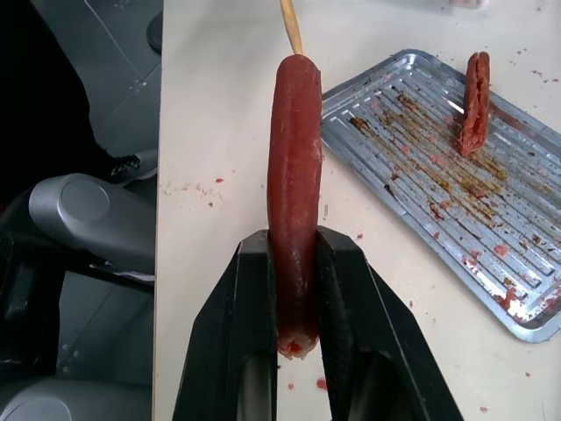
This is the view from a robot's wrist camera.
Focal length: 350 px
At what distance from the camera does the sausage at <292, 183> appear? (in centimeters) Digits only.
9.0
